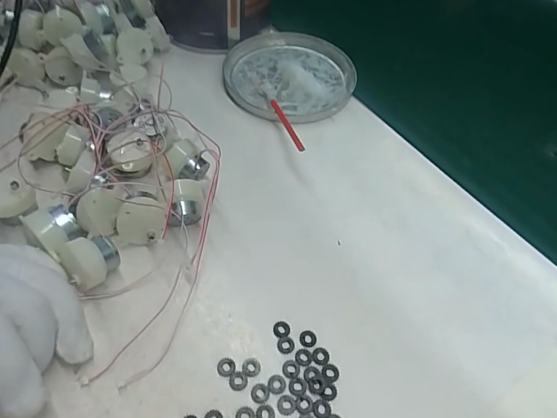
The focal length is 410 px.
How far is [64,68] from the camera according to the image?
14.14 inches

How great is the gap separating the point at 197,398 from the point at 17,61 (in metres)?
0.32

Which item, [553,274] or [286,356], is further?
[553,274]

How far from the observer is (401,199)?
0.33m

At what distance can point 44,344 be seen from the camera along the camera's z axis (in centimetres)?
21.9

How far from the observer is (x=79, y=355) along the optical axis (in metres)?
0.23

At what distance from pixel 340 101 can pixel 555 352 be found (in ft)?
0.89

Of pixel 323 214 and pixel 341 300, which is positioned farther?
pixel 323 214

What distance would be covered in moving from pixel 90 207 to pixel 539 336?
0.31 metres

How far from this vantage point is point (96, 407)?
227mm

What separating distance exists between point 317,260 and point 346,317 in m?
0.04

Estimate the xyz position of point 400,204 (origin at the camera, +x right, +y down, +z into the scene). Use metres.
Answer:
(0.097, -0.004, 0.326)

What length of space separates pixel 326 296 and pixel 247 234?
0.07 m

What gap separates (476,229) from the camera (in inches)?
12.67

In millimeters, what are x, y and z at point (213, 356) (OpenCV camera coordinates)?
(-40, 89, 250)

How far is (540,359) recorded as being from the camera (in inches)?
10.32

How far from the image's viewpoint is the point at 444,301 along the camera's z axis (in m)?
0.28

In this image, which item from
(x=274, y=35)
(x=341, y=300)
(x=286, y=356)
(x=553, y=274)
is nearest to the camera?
(x=286, y=356)

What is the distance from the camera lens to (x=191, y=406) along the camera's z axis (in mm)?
232

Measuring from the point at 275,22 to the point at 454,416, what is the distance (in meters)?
0.43

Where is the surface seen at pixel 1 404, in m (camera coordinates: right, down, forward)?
(-0.130, 0.092, 0.193)

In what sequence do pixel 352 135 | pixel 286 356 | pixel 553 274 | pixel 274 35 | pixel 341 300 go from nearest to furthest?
pixel 286 356
pixel 341 300
pixel 553 274
pixel 352 135
pixel 274 35

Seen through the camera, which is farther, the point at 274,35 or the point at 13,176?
the point at 274,35
